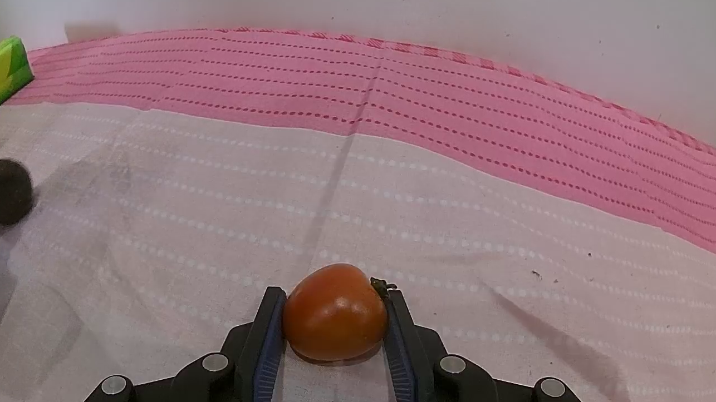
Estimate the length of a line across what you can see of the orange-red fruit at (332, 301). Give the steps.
Real size ≈ 3.3 cm
Endpoints: (328, 265), (339, 362)
Apparent size = √((339 - 328)² + (362 - 265)²) = 98 px
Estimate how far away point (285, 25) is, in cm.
29.8
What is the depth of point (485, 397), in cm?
6.4
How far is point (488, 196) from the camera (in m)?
0.167
